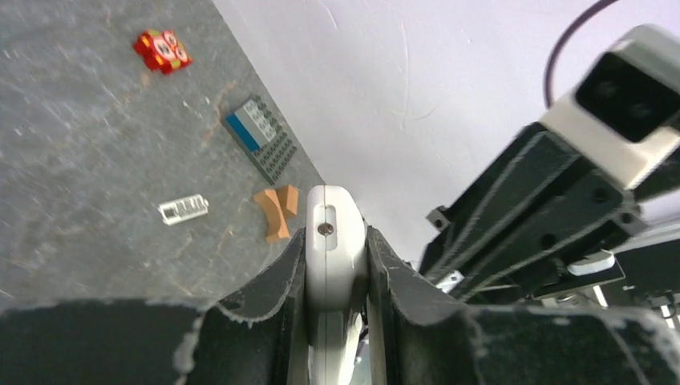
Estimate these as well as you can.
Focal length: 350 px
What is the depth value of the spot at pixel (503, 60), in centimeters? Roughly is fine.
62

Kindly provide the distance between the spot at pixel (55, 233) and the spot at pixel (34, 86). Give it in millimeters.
141

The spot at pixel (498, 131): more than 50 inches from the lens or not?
No.

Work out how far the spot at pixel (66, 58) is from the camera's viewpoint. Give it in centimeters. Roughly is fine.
35

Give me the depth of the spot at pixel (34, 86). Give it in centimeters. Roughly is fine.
31

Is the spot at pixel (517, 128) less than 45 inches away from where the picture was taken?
Yes.

